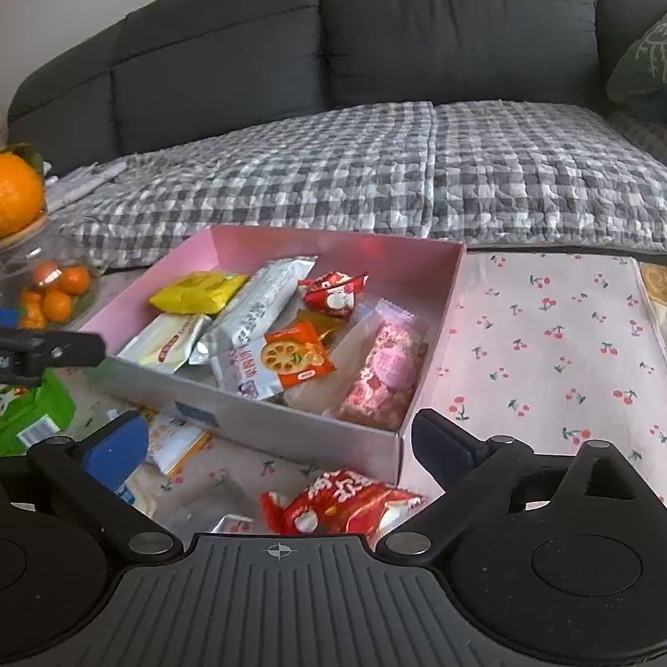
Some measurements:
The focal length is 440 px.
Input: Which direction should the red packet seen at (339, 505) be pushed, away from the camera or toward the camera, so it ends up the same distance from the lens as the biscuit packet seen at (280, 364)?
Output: away from the camera
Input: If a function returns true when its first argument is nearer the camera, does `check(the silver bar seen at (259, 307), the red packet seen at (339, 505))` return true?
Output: no
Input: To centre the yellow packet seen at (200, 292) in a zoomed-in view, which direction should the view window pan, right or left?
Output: left
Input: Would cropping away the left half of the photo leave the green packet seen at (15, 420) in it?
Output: no
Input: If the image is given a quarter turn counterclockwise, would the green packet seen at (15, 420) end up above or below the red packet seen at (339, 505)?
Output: below
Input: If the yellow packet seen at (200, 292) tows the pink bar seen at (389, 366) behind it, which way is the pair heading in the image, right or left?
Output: left
